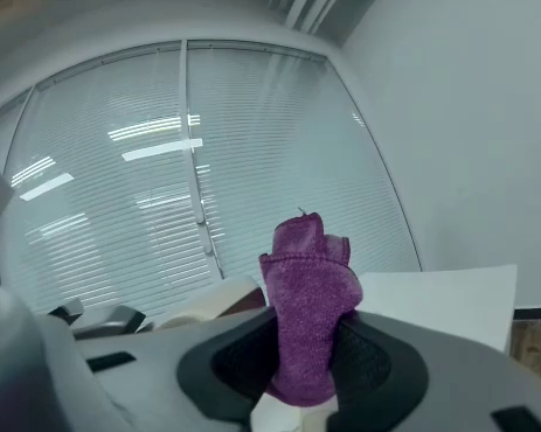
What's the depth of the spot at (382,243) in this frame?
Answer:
84.9 cm.
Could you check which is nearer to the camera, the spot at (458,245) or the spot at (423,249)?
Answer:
The spot at (458,245).
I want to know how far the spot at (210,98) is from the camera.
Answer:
80.2 cm.
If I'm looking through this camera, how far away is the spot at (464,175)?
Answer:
59.7 cm.
